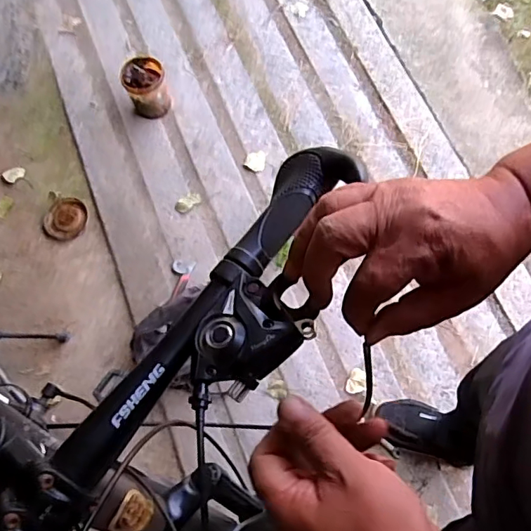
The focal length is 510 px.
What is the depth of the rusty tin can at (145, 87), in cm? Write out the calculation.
Opposite edges: (147, 55), (147, 119)
Real size ~ 18.2 cm
Apparent size = 119 - 55 = 64 px
Distance from the camera = focal length * real size / apparent size = 510 * 18.2 / 64 = 145.0 cm
